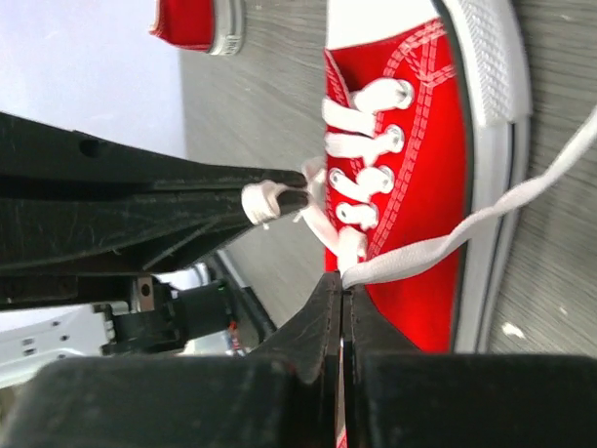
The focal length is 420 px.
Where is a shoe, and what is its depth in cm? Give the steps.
Pixel: (198, 24)
Endpoints: (152, 27), (243, 27)
Span in pixels = 243 - 152 = 91 px
True span ≈ 7.3 cm
Depth = focal length × true span / span in pixels = 420 × 7.3 / 91 = 33.7 cm
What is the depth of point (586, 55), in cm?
13.5
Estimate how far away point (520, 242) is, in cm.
16.9
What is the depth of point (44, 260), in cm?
13.5
